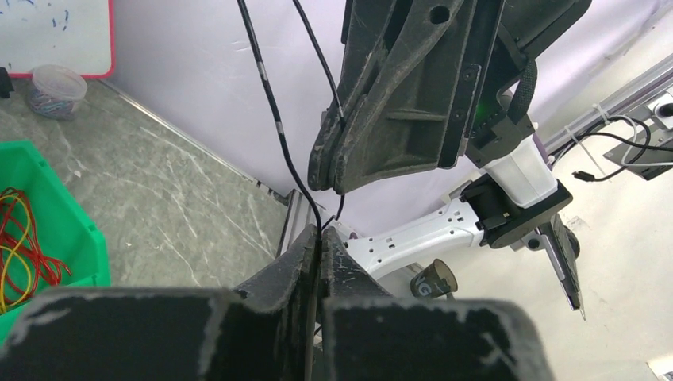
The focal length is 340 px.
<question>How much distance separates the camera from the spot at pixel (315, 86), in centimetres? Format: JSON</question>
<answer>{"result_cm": 63.7}</answer>
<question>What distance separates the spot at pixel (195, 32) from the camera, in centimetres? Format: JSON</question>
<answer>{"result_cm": 59.2}</answer>
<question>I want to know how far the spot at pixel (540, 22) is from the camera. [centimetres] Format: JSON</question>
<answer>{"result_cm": 21.9}</answer>
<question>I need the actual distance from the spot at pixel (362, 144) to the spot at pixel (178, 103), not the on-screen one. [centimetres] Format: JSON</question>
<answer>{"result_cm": 67.0}</answer>
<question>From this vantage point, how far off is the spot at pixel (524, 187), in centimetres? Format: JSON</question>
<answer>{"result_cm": 41.2}</answer>
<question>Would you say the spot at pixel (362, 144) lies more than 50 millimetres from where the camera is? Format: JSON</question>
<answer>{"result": true}</answer>
